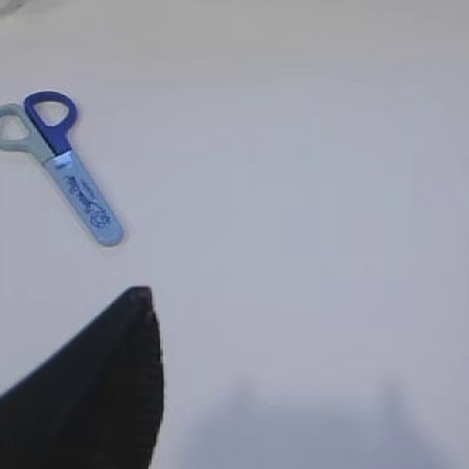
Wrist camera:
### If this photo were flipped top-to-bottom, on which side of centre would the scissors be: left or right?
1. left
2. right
1

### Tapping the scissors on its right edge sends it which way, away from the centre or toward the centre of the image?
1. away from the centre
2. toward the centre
1

